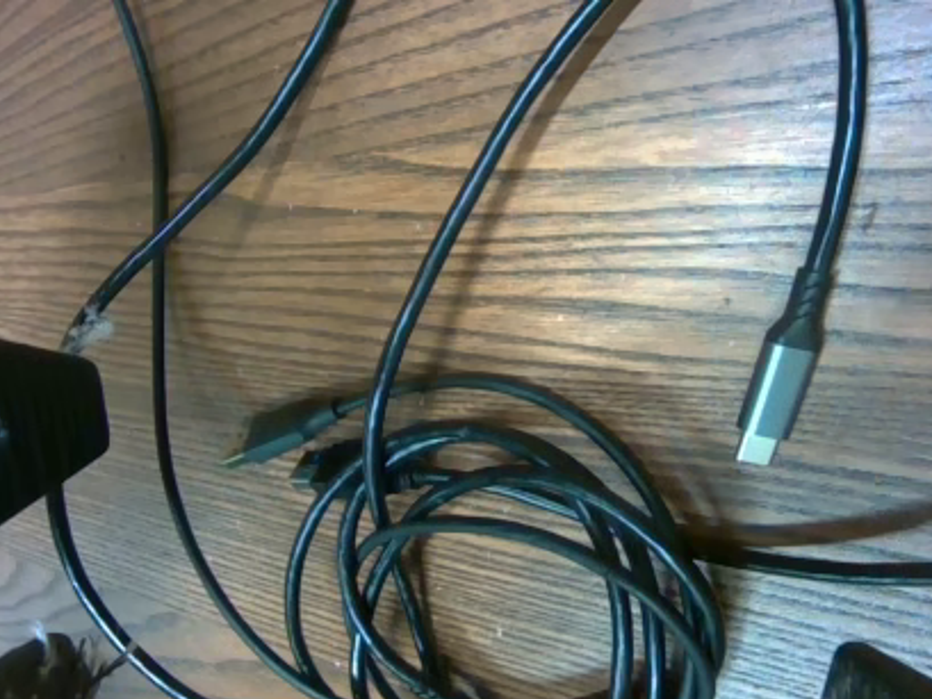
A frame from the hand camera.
**If the robot's rightward approach in the camera view was meant to end in line with the silver plug located at (x=775, y=395), which error did it make, stopped short or overshot?**
Stopped short

**To protect a centred gripper from the silver plug located at (x=775, y=395), on which side should a bumper pad go, right or left?**
Right

**If you push the coil located at (x=680, y=650) sideways from its left side, as seen from the camera, does it move away from the gripper or toward the gripper?**
Away from the gripper

